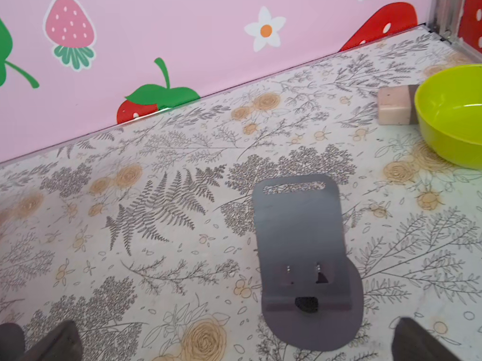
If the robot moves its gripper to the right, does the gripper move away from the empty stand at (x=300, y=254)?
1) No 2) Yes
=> 1) No
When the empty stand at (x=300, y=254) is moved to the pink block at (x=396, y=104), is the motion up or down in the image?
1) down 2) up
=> 2) up
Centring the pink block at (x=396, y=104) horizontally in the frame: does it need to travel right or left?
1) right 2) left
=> 2) left
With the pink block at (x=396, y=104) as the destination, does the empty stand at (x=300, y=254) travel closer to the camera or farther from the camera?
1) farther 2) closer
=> 1) farther
